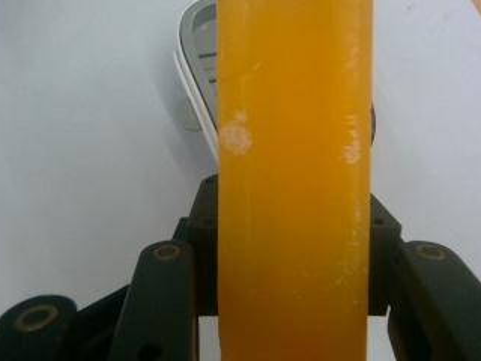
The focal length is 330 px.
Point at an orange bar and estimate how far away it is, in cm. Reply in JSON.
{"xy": [293, 44], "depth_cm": 6.6}
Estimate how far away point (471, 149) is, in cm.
23.6
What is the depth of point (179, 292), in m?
0.06
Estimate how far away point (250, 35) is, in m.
0.07
